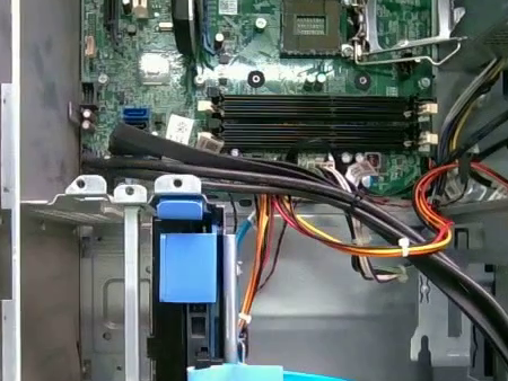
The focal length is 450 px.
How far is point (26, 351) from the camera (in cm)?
21.4
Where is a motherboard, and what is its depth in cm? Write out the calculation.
Position in the image: (236, 67)
Opposite edges: (83, 82), (432, 86)
Size in the image = sqrt((432 - 83)^2 + (86 - 82)^2) = 349 px
True size ≈ 24.0 cm
Depth = focal length * true size / size in the image = 450 * 24.0 / 349 = 30.9 cm
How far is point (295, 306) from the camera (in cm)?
32.7
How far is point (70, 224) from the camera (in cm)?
29.1
